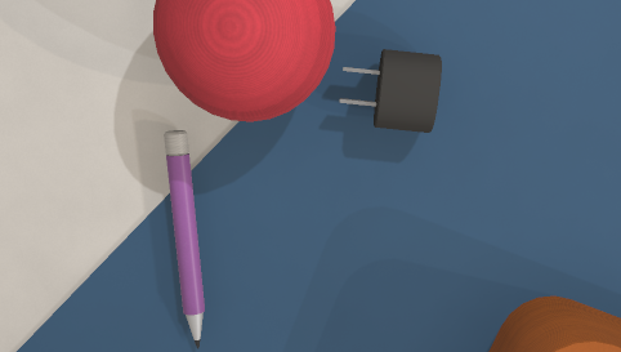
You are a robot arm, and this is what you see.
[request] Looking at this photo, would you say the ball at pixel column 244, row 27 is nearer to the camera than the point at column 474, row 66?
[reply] Yes.
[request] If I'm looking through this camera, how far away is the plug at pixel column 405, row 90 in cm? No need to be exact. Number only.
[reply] 26
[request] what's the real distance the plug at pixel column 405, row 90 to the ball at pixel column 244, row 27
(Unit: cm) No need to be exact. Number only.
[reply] 7
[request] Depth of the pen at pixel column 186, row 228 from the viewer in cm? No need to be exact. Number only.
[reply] 29
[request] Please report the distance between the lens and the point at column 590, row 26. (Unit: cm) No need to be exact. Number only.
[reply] 28
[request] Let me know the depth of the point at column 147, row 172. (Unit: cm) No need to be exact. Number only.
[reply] 30
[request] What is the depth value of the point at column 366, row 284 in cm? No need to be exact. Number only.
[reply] 30
